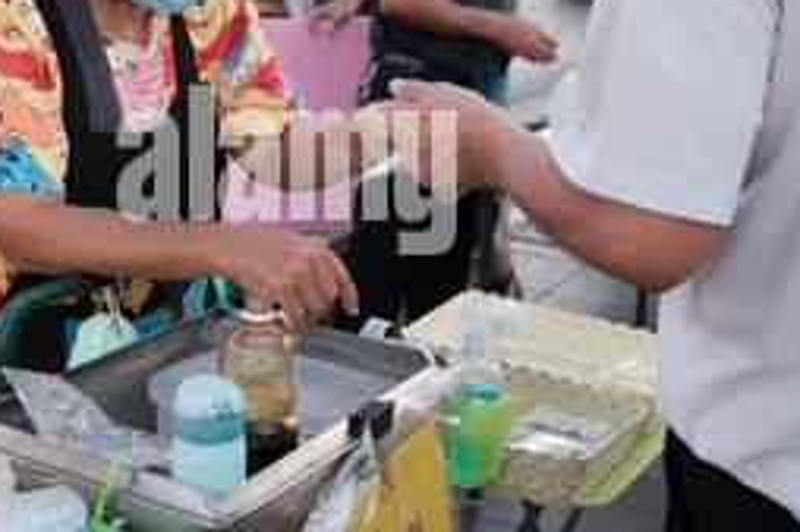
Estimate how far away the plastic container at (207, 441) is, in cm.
130.2
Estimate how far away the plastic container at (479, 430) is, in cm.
202.1
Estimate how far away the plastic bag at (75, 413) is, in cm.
142.2
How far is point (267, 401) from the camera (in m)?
1.529
